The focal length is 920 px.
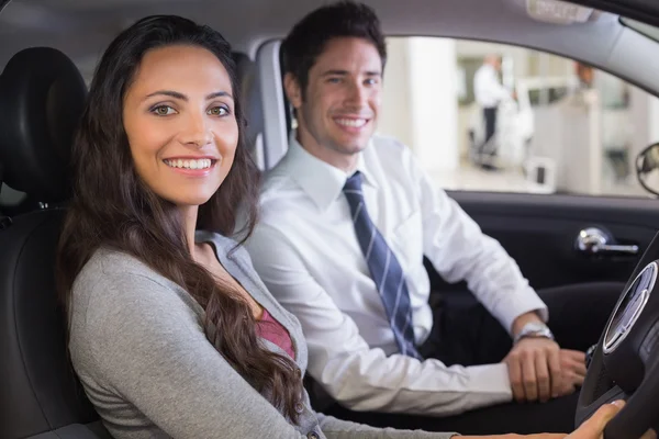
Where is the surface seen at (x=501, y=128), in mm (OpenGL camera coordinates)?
(2253, 1188, -12070)

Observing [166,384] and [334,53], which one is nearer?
[166,384]

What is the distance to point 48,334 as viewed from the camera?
1458mm

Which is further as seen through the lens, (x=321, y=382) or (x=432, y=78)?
(x=432, y=78)

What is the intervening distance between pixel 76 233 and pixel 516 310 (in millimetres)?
1115

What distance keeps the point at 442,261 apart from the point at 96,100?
1183 millimetres

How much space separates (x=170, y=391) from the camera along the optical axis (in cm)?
125

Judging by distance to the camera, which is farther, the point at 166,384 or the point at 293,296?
the point at 293,296

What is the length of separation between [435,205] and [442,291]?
313mm

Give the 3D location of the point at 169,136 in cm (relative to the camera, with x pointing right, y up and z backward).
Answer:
(-25, 13, -146)

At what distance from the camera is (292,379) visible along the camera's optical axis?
59.3 inches

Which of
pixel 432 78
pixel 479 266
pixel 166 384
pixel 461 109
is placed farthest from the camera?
pixel 461 109

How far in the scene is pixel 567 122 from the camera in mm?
9266

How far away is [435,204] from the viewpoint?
2369 millimetres

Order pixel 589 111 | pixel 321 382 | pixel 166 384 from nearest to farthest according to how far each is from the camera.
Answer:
pixel 166 384
pixel 321 382
pixel 589 111

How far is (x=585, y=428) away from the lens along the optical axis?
1.14 metres

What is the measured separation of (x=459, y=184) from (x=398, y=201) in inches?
317

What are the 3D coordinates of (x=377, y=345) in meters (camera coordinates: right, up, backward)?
(0.11, -0.29, -2.09)

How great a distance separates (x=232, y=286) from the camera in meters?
1.60

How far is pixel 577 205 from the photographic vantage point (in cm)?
255

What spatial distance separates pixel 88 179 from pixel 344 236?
29.3 inches

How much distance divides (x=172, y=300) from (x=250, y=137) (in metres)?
1.01

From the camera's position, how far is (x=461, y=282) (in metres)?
2.55
